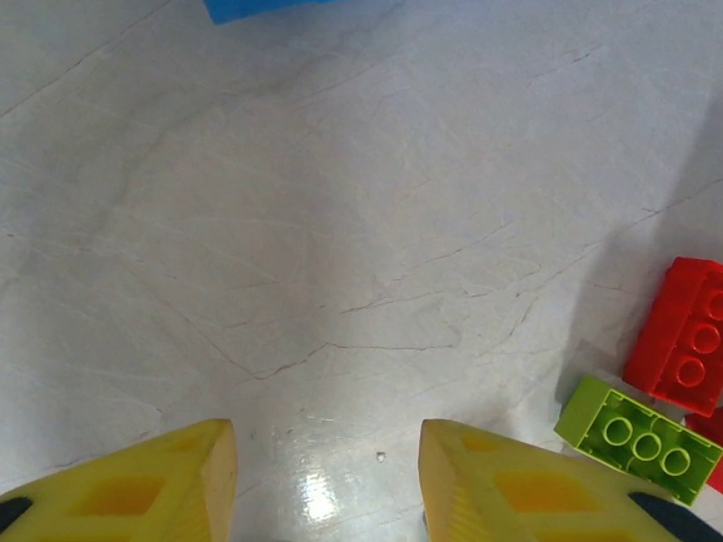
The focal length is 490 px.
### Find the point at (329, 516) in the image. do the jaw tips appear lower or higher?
higher

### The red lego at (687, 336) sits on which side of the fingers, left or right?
right

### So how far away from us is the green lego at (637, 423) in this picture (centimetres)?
22.2

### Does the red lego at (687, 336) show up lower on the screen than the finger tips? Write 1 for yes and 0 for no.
0

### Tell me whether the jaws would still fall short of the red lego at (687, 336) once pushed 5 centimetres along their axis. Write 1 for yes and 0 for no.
1

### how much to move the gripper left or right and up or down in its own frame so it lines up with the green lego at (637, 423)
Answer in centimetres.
right: 14.3; down: 9.2

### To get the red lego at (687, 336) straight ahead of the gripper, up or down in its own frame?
down

